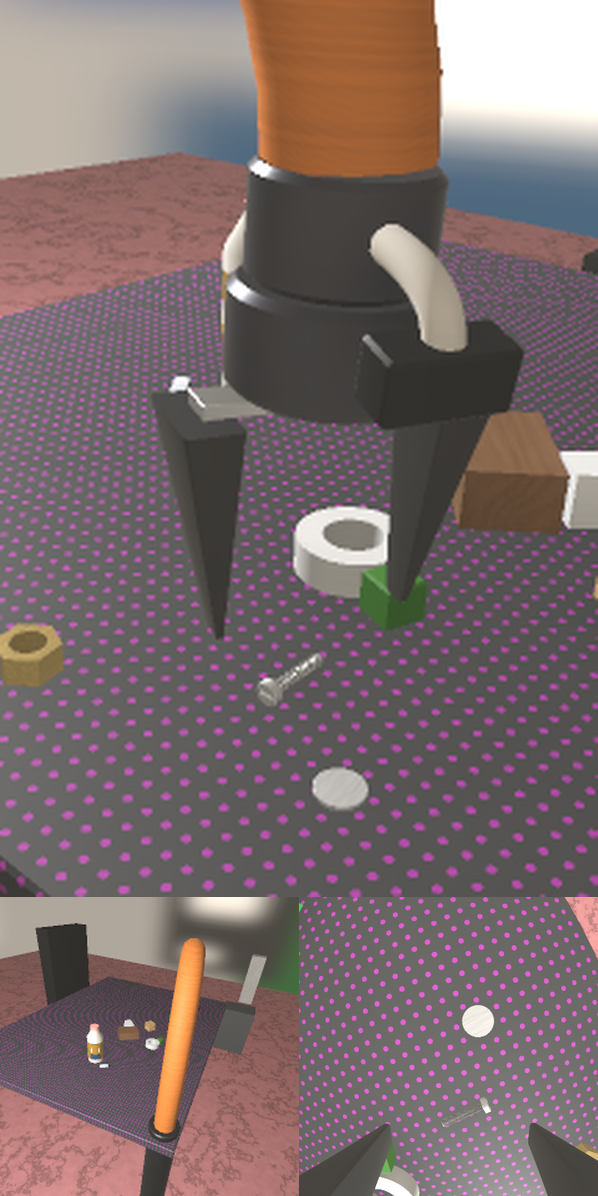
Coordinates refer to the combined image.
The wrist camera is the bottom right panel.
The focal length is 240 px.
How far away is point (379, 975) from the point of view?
0.506ft

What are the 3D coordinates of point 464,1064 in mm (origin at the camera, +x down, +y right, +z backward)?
(12, 11, -163)

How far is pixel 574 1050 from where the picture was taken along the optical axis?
15.9cm

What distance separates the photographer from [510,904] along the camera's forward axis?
143mm

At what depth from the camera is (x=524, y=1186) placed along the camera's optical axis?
7.10 inches

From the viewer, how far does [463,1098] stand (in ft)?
0.548

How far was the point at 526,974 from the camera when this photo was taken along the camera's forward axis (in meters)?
0.151

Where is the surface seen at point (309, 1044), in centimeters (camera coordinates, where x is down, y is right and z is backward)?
(-0.2, -10.7, -16.4)

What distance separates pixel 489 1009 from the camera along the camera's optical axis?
156mm

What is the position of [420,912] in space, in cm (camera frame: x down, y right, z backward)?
(-9.1, -2.0, -14.6)

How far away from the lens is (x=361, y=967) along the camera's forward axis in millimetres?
153

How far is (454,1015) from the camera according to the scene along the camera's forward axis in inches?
6.20
